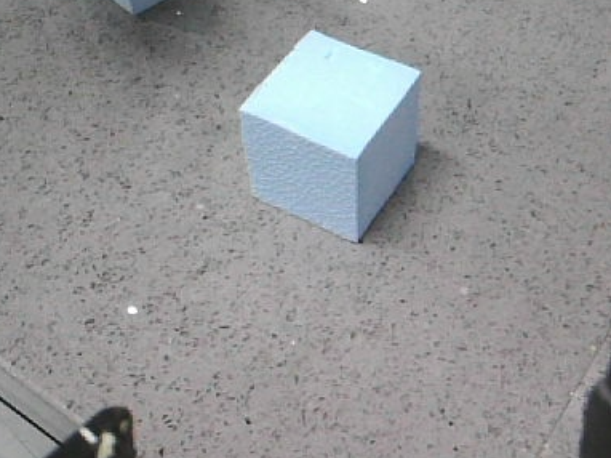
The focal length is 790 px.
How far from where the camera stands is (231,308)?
1.154 ft

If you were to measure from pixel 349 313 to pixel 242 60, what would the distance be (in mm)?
179

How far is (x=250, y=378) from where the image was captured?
0.330m

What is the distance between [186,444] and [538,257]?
0.581 ft

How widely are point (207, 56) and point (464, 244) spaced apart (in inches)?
7.49

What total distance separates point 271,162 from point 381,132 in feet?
0.180

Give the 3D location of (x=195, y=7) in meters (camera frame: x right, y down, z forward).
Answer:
(-0.066, -0.134, 0.485)

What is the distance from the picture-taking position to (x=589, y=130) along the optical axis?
407 mm

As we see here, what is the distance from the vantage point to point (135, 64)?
454 mm

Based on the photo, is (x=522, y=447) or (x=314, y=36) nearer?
(x=522, y=447)

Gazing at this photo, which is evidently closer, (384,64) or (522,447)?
(522,447)

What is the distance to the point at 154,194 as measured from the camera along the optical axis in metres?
0.394

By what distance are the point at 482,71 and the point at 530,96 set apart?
32 millimetres

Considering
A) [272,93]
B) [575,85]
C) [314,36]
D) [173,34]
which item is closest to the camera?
[272,93]

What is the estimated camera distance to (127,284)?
0.362 m

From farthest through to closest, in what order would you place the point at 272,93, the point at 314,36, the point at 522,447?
the point at 314,36
the point at 272,93
the point at 522,447

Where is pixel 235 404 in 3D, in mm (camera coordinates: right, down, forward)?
(-28, 72, 323)

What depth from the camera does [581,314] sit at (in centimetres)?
34.0

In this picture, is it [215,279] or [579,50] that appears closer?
[215,279]

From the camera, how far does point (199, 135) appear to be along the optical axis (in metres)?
0.418

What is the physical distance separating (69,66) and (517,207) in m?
0.260

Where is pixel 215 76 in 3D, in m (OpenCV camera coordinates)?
(-0.050, -0.085, 0.445)

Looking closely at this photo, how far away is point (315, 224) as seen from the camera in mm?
377
